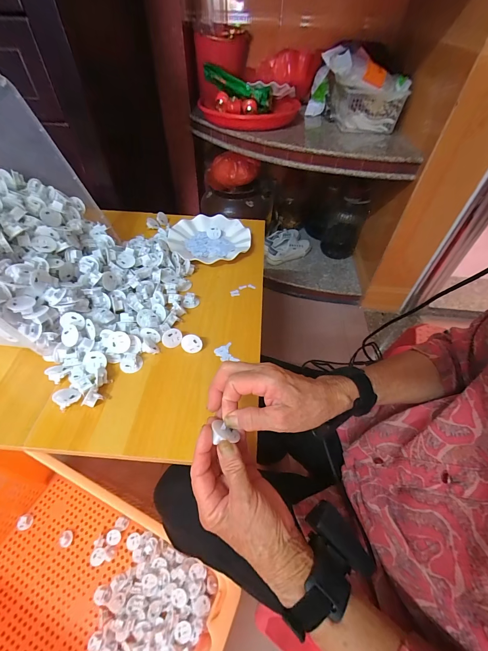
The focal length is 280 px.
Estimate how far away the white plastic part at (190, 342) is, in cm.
45.9
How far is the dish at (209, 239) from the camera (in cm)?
65.1
